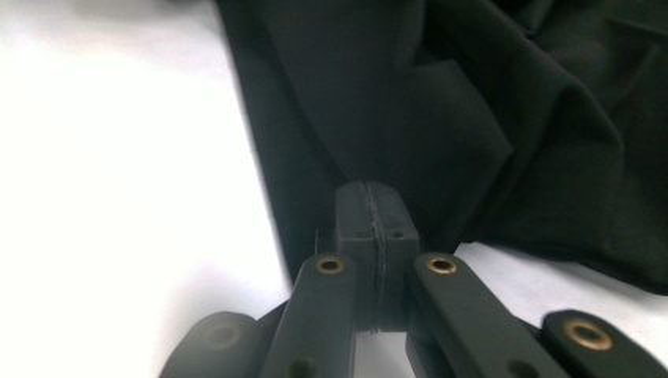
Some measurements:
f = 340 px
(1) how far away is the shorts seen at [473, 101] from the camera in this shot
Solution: 4.7 inches
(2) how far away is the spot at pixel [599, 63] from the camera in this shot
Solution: 5.4 inches
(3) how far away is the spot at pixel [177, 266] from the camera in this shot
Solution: 4.5 inches
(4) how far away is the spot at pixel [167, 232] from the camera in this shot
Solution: 4.7 inches
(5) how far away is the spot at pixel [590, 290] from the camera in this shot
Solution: 3.6 inches
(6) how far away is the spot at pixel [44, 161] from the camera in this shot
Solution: 5.3 inches
